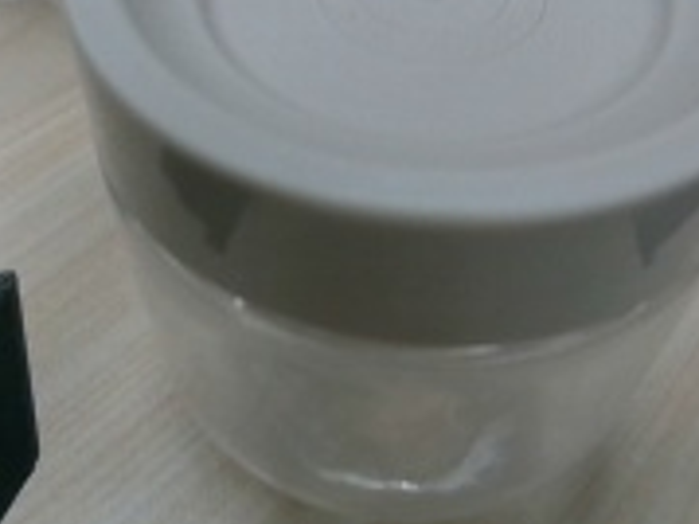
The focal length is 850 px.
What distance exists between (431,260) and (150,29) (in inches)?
1.53

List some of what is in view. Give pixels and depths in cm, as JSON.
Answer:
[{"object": "upright lidded jar", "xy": [435, 138], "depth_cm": 8.4}]

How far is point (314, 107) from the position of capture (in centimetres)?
8.6

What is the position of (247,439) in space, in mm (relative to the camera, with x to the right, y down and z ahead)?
(-18, 32, 153)

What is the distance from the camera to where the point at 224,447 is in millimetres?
156

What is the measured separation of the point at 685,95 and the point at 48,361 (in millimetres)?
127

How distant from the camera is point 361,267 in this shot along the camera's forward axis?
0.078m

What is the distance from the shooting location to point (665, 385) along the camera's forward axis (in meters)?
0.163

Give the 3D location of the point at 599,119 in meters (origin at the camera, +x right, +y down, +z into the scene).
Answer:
(0.026, -0.015, 0.086)

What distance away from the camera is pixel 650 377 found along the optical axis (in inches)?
6.46

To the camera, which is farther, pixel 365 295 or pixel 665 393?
pixel 665 393

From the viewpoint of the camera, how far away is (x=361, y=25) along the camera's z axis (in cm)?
9.4

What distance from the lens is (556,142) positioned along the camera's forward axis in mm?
84

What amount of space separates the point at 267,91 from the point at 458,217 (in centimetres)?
2.6

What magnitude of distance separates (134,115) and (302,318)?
0.025 m

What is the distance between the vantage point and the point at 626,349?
0.161m
